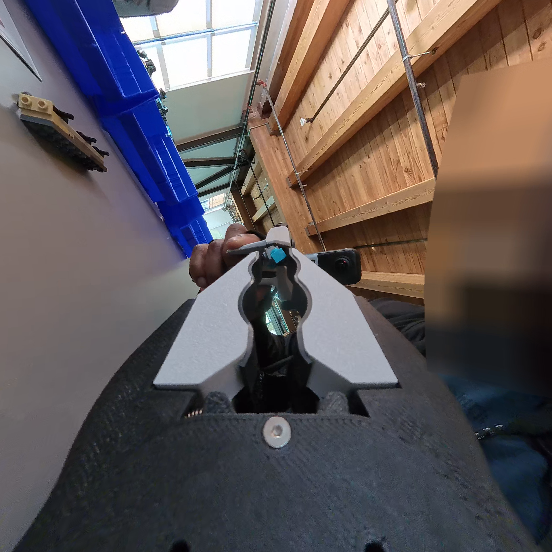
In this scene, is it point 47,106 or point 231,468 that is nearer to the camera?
point 231,468

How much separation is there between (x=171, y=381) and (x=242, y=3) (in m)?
4.510

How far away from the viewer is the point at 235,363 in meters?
0.069

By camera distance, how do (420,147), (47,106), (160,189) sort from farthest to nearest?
(420,147), (160,189), (47,106)

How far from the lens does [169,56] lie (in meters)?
3.217

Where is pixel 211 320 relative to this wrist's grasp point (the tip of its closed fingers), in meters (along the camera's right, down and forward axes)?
(-0.024, 0.032, -0.068)

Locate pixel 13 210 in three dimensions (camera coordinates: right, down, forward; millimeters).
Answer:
(-117, -29, 104)

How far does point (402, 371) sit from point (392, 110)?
357.7 cm

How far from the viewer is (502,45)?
174.7 cm

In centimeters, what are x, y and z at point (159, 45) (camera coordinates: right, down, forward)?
(-150.2, -298.7, 299.8)

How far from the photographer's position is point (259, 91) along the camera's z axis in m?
4.561

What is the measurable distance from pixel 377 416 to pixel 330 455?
17 mm

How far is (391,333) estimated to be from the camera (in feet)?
0.257

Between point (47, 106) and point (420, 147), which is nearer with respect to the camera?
point (47, 106)

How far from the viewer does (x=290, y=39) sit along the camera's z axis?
3.441 metres

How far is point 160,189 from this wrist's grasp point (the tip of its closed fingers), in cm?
46.5

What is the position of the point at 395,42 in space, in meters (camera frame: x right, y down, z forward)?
(1.240, -2.426, 2.405)

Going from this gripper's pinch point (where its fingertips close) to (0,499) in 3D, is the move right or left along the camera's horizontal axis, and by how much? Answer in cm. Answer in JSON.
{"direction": "left", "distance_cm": 6.8}

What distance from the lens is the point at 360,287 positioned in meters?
4.272

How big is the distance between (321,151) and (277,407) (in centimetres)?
414.9

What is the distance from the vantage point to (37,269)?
102mm

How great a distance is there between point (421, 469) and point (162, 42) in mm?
4472

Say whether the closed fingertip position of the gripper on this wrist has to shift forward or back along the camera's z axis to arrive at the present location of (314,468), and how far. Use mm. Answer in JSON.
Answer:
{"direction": "back", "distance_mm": 107}

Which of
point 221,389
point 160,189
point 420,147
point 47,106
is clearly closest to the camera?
point 221,389

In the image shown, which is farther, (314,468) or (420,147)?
(420,147)

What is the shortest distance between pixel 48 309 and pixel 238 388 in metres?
0.091

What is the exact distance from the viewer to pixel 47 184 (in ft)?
0.462
